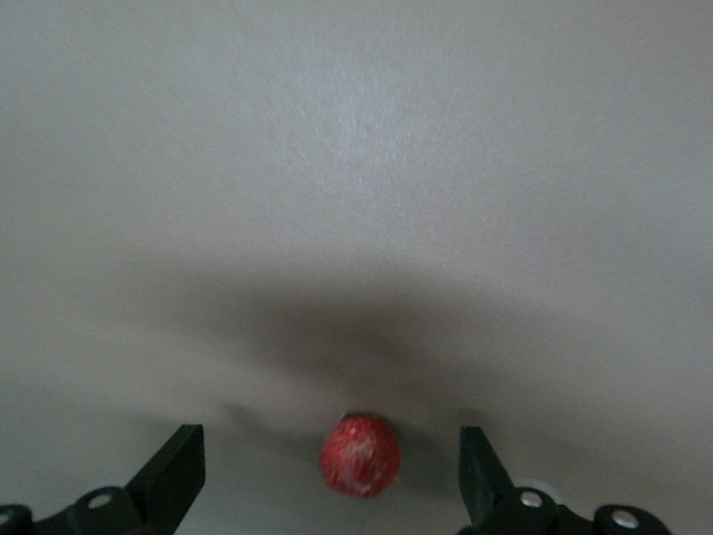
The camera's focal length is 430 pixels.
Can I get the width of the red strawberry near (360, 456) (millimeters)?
30 mm.
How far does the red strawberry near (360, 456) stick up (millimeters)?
20 mm.
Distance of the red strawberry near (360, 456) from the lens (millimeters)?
161 mm.
